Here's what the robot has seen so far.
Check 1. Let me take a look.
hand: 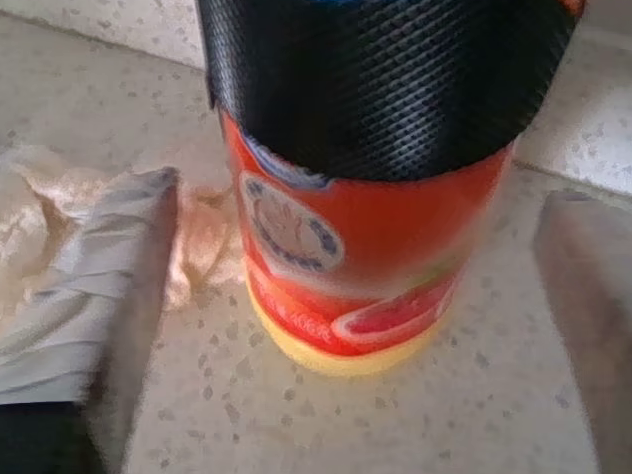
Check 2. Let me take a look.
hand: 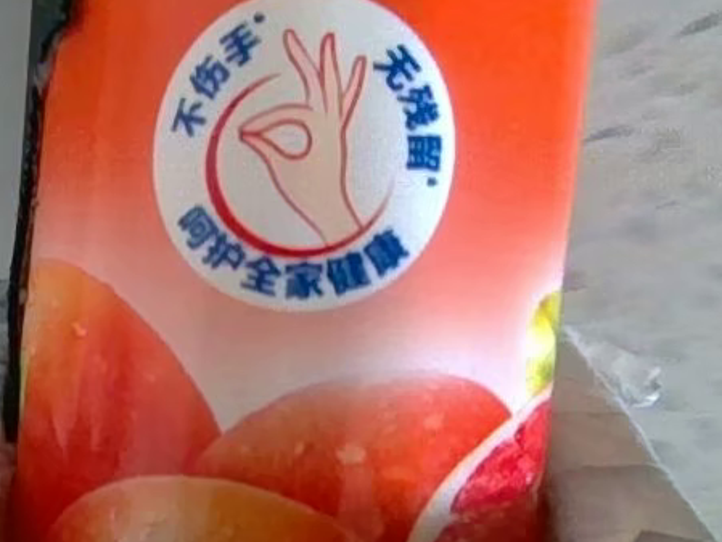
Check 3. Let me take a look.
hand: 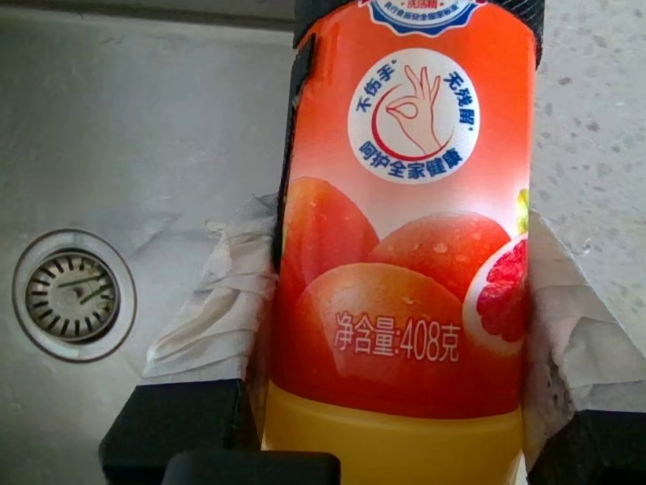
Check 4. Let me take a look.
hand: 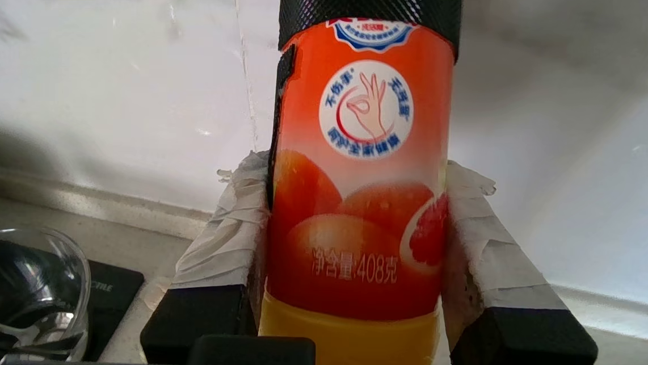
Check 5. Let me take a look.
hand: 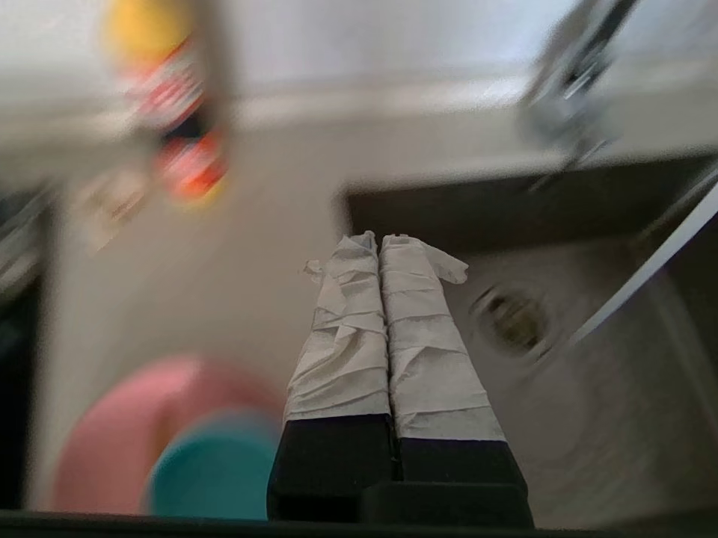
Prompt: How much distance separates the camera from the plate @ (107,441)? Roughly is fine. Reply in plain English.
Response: From the viewpoint of this photo, the plate @ (107,441) is 15 inches away.

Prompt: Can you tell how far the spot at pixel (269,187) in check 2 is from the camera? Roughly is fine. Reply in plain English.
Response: The distance between the lens and the spot at pixel (269,187) in check 2 is 4 inches.

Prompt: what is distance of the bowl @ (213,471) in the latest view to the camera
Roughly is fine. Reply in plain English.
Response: The bowl @ (213,471) in the latest view appears at a camera distance of 15 inches.

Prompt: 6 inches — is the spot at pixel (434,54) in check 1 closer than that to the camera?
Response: yes

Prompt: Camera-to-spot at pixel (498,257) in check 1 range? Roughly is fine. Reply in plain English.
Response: Looking through the camera, the spot at pixel (498,257) in check 1 is about 8 inches away.

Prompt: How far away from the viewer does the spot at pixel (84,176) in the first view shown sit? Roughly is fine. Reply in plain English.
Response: The spot at pixel (84,176) in the first view shown appears at a camera distance of 8 inches.

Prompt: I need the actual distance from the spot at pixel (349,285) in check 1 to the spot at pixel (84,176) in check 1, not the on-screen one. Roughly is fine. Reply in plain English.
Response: Straight-line distance, the spot at pixel (349,285) in check 1 to the spot at pixel (84,176) in check 1: 4 inches.

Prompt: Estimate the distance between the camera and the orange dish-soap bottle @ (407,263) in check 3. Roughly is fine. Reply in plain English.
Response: Along the camera's viewing axis, the orange dish-soap bottle @ (407,263) in check 3 is 4 inches out.

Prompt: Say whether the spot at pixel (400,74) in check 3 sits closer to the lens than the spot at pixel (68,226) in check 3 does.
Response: yes

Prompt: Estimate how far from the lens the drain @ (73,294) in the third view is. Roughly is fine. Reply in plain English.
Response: Looking through the camera, the drain @ (73,294) in the third view is about 17 inches away.

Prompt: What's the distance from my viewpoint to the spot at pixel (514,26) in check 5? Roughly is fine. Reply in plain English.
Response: Relative to the camera, the spot at pixel (514,26) in check 5 sits at a depth of 21 inches.

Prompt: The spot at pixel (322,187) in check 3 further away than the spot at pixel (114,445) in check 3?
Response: yes

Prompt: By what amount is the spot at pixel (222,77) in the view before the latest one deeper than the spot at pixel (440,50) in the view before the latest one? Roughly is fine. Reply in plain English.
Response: The extra depth of the spot at pixel (222,77) in the view before the latest one over the spot at pixel (440,50) in the view before the latest one is 7 inches.

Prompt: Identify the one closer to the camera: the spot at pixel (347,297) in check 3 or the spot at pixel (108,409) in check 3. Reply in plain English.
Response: Out of the spot at pixel (347,297) in check 3 and the spot at pixel (108,409) in check 3, closest to the camera is the spot at pixel (347,297) in check 3.

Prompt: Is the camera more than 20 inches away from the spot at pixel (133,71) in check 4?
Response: no

